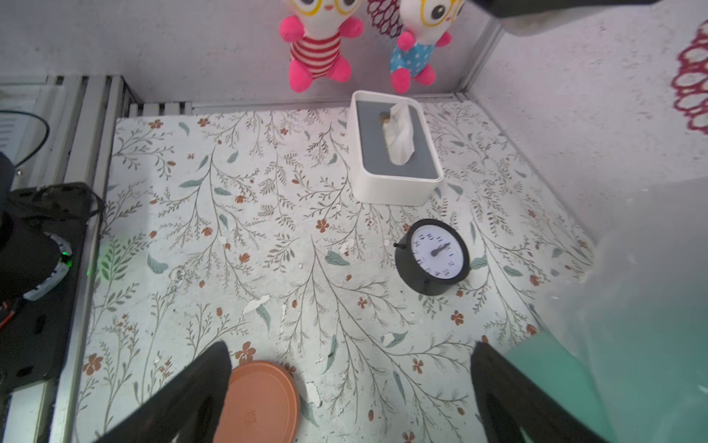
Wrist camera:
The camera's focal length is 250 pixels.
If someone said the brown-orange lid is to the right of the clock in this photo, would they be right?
no
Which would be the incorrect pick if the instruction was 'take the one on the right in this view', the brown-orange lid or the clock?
the brown-orange lid
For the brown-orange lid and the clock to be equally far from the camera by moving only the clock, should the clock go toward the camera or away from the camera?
toward the camera
